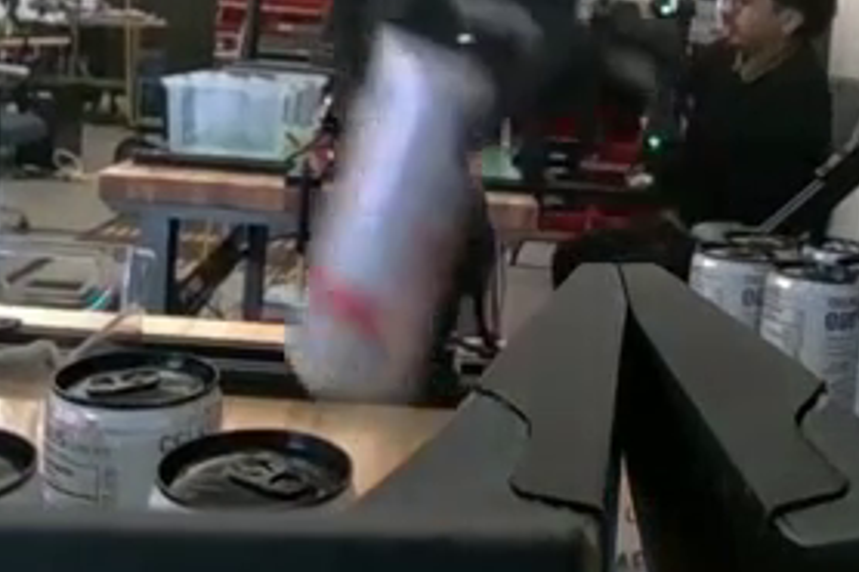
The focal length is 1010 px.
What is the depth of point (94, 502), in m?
0.316
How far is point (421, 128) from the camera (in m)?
0.431
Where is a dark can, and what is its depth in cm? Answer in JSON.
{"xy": [239, 468], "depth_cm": 29.0}
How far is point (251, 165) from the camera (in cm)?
206.5
